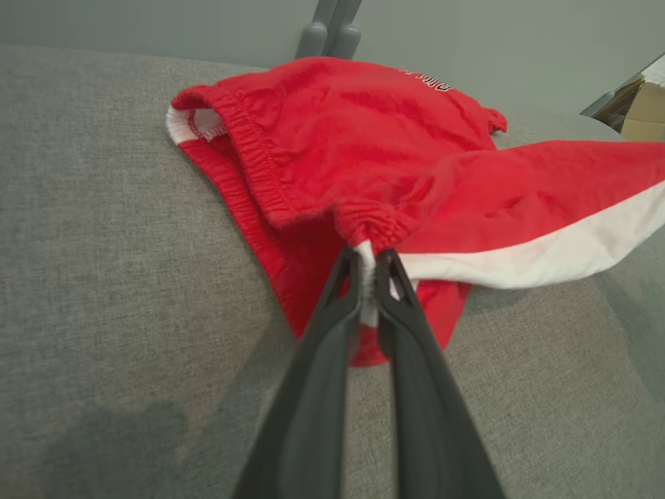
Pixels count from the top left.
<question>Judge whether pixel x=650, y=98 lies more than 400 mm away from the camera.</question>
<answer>yes</answer>
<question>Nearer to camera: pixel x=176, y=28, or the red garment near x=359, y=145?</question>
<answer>the red garment near x=359, y=145</answer>
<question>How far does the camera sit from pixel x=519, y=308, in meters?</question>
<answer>0.199 m</answer>
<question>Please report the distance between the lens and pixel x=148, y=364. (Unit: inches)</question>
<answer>4.8 in</answer>
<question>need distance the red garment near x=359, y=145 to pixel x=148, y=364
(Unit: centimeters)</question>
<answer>13.3 cm</answer>
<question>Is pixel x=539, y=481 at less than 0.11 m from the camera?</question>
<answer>no</answer>
